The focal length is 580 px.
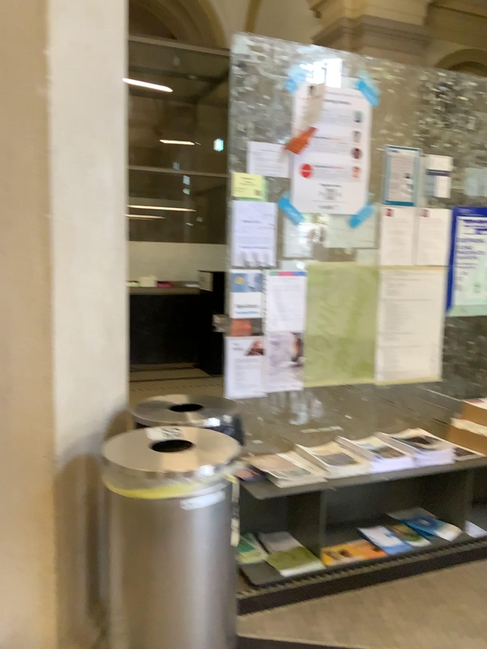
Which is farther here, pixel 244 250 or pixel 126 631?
pixel 244 250

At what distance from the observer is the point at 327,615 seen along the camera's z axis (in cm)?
233

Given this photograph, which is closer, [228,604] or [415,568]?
[228,604]

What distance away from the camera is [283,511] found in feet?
9.65

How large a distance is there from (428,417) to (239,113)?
195 centimetres

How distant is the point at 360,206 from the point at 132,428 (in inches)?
67.9

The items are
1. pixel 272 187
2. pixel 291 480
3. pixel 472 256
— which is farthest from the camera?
pixel 472 256

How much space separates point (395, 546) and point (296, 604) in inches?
25.1

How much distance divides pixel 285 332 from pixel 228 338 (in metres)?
0.29

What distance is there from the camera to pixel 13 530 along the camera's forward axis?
1593mm

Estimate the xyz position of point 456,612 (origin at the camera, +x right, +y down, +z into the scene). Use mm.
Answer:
(864, 1171, 2355)

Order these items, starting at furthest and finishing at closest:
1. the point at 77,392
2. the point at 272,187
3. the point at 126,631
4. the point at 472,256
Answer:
the point at 472,256 > the point at 272,187 > the point at 77,392 > the point at 126,631

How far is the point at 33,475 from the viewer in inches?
61.9

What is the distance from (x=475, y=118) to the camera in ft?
10.3

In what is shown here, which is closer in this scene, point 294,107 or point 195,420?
point 195,420

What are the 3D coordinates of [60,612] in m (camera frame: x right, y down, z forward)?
(-0.51, 0.80, 1.62)

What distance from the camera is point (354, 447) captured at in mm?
2890

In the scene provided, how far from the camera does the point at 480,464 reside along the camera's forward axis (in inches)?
120

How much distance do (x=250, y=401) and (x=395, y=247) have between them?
3.60 ft

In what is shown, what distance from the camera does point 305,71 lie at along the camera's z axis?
107 inches

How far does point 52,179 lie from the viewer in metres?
1.49

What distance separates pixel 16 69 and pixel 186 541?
1239mm

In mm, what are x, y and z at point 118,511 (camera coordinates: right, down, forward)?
(-321, 479, 1495)
